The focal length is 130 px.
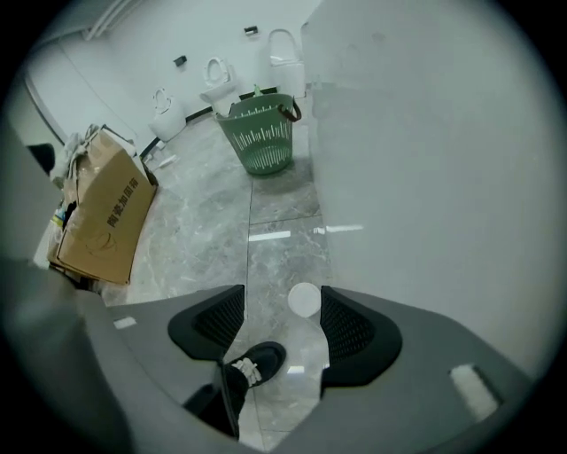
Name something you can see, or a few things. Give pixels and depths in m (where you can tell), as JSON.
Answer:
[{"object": "cardboard box", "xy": [102, 213]}, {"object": "cap", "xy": [304, 300]}, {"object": "green slatted basket", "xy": [264, 132], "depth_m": 0.448}]

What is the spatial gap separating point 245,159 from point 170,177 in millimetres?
827

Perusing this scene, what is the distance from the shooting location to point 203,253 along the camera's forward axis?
0.506m

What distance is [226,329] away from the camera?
0.223 feet

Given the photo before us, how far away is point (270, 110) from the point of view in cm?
37.6

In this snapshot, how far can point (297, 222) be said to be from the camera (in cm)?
50.7

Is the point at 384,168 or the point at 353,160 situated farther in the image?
the point at 353,160

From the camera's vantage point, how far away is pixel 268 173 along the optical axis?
656 mm

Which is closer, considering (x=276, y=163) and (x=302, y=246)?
(x=302, y=246)

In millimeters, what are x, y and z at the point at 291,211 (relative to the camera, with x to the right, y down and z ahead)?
(33, -44, 533)

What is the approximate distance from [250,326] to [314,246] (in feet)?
1.116

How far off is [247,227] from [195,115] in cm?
271.2

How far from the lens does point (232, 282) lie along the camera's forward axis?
43.4 centimetres

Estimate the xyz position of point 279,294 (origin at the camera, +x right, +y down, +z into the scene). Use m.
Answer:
(-0.014, 0.232, 0.395)

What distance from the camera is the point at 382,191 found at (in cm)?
12.1

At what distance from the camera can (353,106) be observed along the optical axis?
5.02 inches

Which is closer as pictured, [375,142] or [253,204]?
[375,142]

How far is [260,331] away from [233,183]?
67.1 cm
